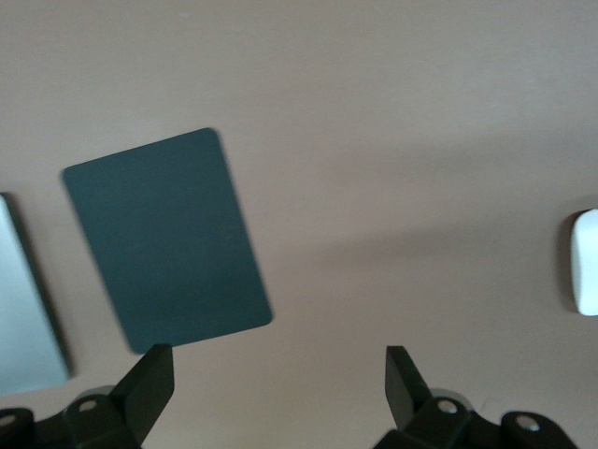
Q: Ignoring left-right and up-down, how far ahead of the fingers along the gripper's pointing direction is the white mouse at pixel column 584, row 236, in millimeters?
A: About 187 mm, forward only.
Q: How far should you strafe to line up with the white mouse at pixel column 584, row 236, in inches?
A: Probably 11.1 in right.
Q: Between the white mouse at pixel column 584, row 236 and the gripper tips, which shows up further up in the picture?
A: In the picture, the white mouse at pixel column 584, row 236 appears further up.
